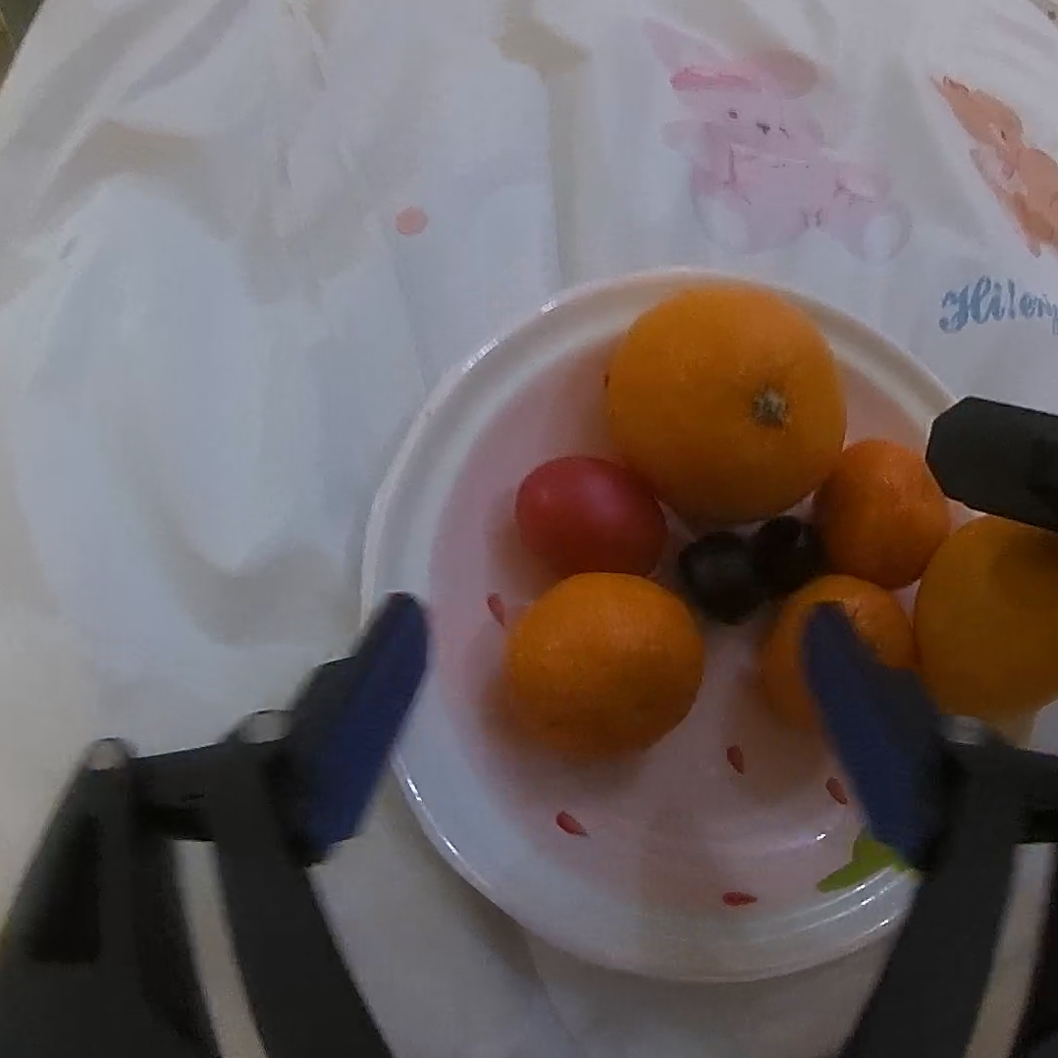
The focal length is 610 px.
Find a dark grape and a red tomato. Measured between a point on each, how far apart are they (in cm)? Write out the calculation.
Dark grape: at (715, 565), depth ≈ 15.1 cm
Red tomato: at (585, 512), depth ≈ 14.1 cm
Offset across the image ≈ 3.6 cm
Depth offset = 15.1 - 14.1 = 1.0 cm
Straight-line distance = sqrt(offset across the image^2 + depth offset^2) = sqrt(3.6^2 + 1.0^2) = 3.7 cm
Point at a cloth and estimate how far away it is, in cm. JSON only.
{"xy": [568, 47], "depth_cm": 22.5}
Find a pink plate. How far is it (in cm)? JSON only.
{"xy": [715, 853], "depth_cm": 13.1}
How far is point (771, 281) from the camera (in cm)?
20.3
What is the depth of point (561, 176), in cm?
19.8
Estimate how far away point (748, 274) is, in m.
0.20
